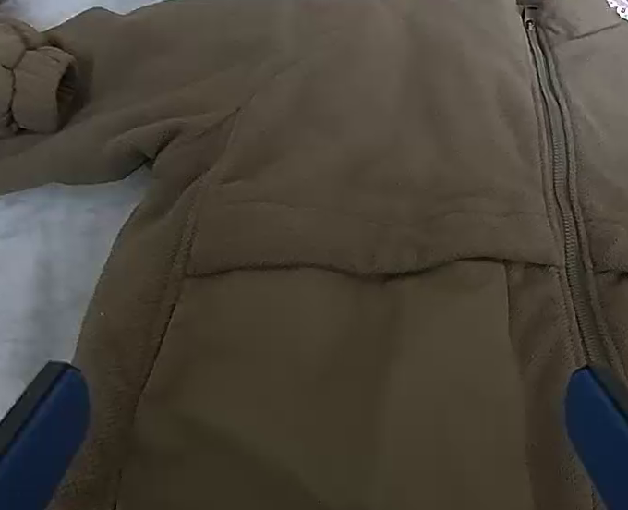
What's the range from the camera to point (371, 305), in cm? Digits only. 29.2
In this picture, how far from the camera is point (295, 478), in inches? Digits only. 8.8
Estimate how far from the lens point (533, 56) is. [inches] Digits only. 17.6
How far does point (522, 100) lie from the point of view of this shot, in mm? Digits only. 402
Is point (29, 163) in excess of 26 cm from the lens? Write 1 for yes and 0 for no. 1
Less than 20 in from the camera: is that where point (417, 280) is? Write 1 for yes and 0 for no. 1
